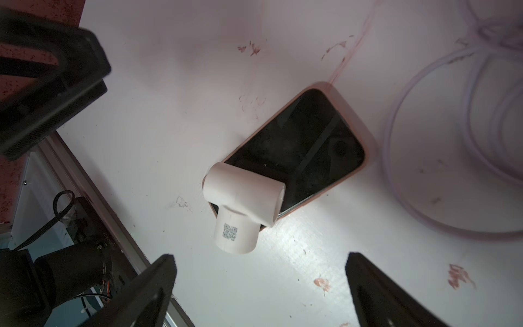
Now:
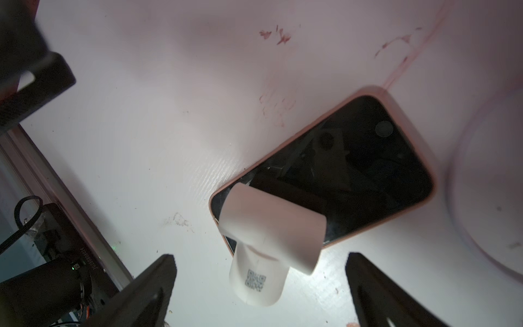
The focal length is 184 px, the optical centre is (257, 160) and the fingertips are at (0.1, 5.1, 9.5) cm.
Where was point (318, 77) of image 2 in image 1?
[280, 78]
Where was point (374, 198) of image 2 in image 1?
[323, 168]
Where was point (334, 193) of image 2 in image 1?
[292, 167]
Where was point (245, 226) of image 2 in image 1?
[221, 190]
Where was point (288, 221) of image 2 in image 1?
[253, 185]
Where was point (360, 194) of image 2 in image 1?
[312, 166]
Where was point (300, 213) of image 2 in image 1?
[262, 180]
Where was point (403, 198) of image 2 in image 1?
[344, 166]
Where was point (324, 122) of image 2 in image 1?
[284, 112]
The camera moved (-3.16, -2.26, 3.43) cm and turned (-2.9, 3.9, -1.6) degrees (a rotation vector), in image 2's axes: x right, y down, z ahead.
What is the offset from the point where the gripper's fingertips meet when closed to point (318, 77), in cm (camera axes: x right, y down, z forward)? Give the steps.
Same point in image 1: (280, 78)
Lens distortion: small
Without the rotation = (280, 78) rotated by (2.9, -3.9, 1.6) degrees = (270, 68)
Shift in x = 270 - 318 = -48 px
Pixels from centre = 270 - 257 = 13 px
Depth = (focal length * move right - pixels from centre * move ahead) / shift = (184 * (-3.16) - 13 * 3.43) / (-48) = (-581.44 - 44.59) / (-48) = -626.03 / (-48) = 13.0 cm
Right of the camera: about 4.3 cm
Down from the camera: about -5.5 cm
Offset = (right, down, depth) - fingertips = (4.3, -5.5, 13.0) - (0.1, 5.1, 9.5) = (4.2, -10.6, 3.5) cm
Between the fingers? no
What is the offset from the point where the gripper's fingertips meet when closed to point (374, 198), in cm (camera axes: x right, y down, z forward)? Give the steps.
Same point in image 1: (323, 168)
Lens distortion: small
Without the rotation = (323, 168) rotated by (2.9, -3.9, 1.6) degrees = (309, 160)
Shift in x = 309 - 374 = -65 px
Pixels from centre = 309 - 257 = 52 px
Depth = (focal length * move right - pixels from centre * move ahead) / shift = (184 * (-3.16) - 52 * 3.43) / (-65) = (-581.44 - 178.36) / (-65) = -759.8 / (-65) = 11.7 cm
Right of the camera = (x - centre x) * depth / focal length = (374 - 257) * 11.7 / 184 = 7.4 cm
Down from the camera = (y - centre y) * depth / focal length = (198 - 160) * 11.7 / 184 = 2.4 cm
Offset = (right, down, depth) - fingertips = (7.4, 2.4, 11.7) - (0.1, 5.1, 9.5) = (7.3, -2.7, 2.2) cm
Between the fingers? no
